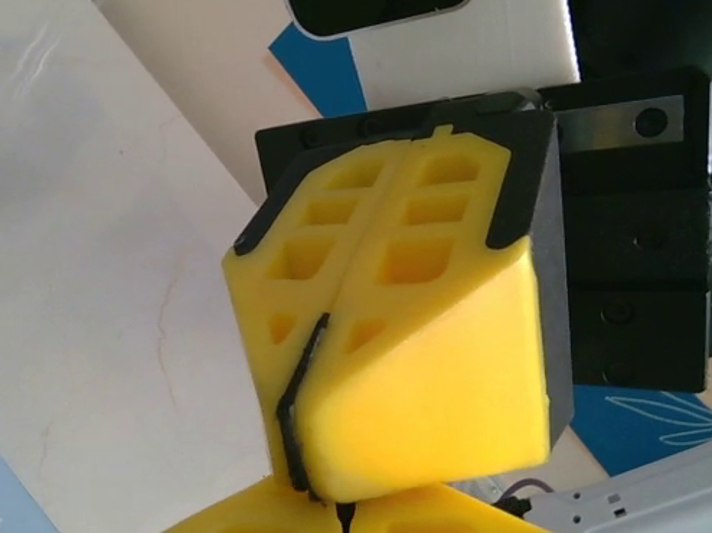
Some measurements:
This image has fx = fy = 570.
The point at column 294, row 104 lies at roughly seven hundred twenty-two millimetres from the camera.
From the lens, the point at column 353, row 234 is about ninety millimetres away.
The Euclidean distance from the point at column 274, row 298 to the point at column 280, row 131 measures seventy millimetres.
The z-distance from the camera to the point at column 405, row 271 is eighty-two millimetres.
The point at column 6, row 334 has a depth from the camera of three hundred sixty-three millimetres.
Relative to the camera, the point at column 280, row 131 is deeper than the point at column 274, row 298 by fifty-nine millimetres.
